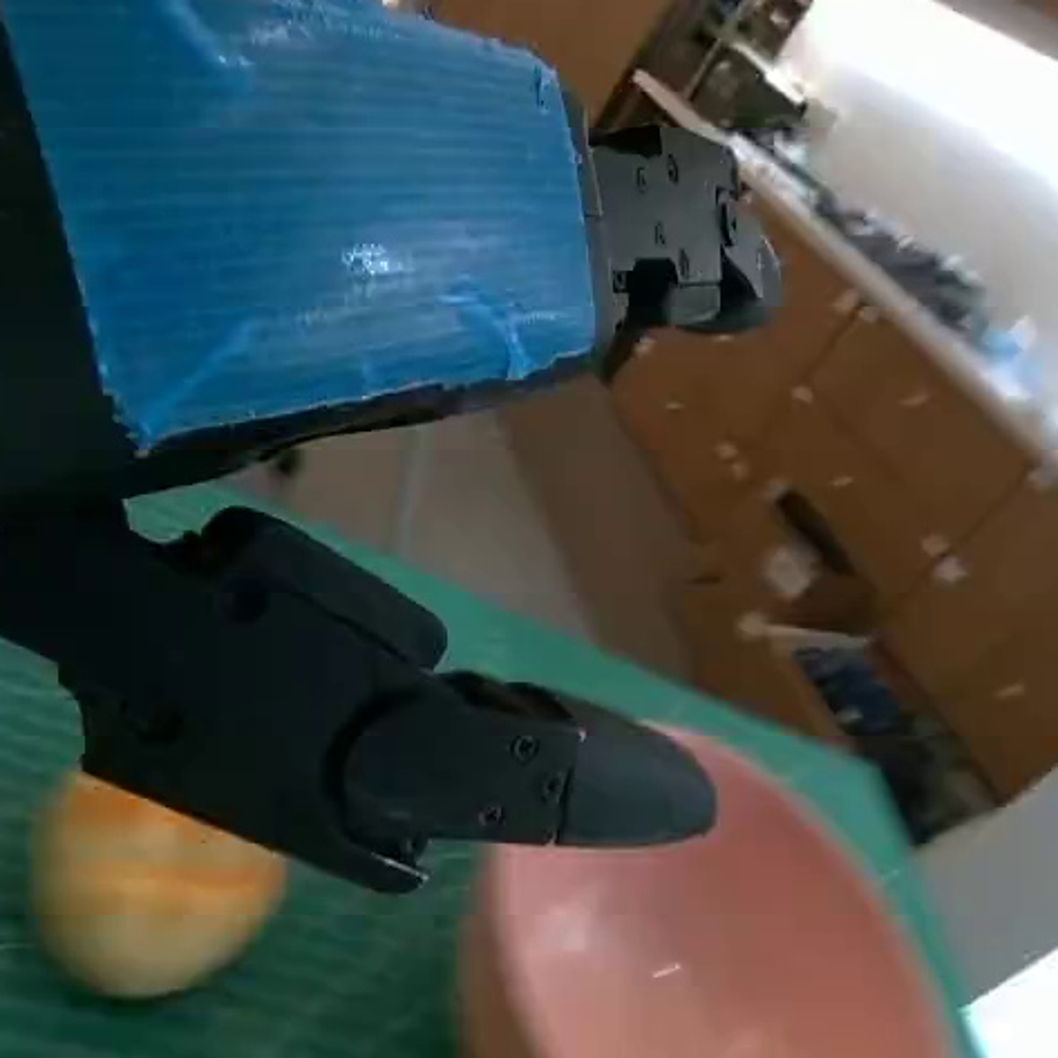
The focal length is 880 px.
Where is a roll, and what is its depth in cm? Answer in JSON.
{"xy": [150, 886], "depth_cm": 26.5}
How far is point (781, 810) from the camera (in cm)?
39.1
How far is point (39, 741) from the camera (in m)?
0.32
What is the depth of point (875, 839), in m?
0.58
